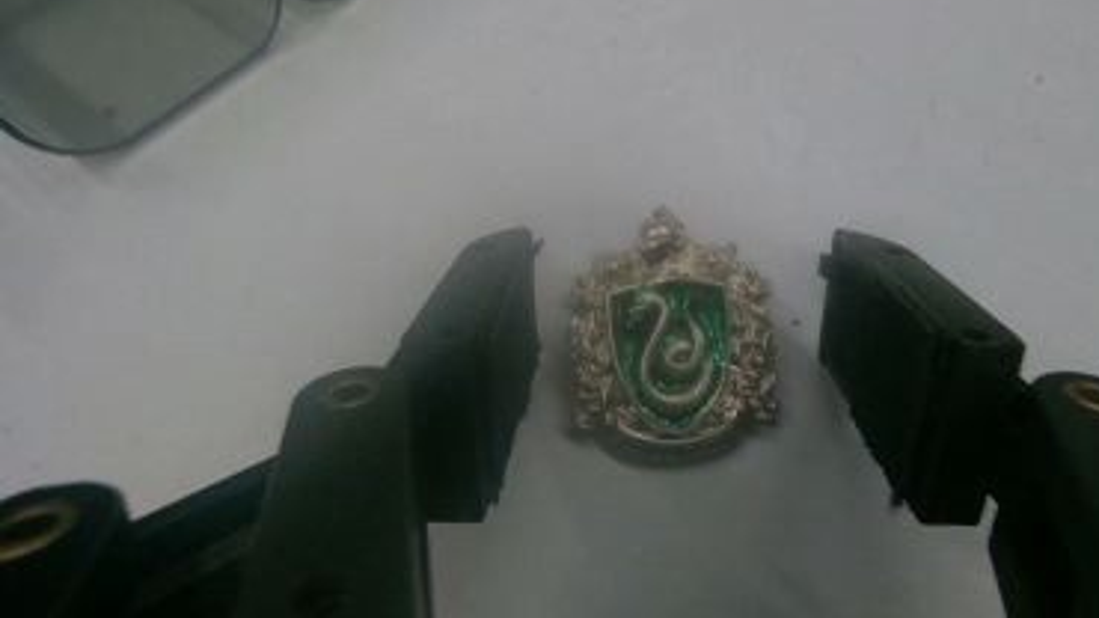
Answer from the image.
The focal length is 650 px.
From this photo, how wide is the small metal crest badge? A rough figure will do. Tell me briefly. Approximately 32 millimeters.
Report the depth value at the small metal crest badge. A rough figure will do. Tell me briefly. About 91 millimeters from the camera.
